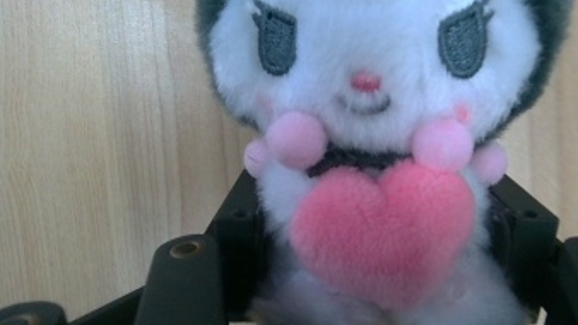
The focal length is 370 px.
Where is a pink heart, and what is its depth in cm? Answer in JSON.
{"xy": [382, 231], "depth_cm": 6.5}
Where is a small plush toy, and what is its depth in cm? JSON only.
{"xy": [382, 53], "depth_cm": 6.4}
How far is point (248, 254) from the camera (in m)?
0.075
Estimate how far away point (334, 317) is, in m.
0.069
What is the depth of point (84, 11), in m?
0.137
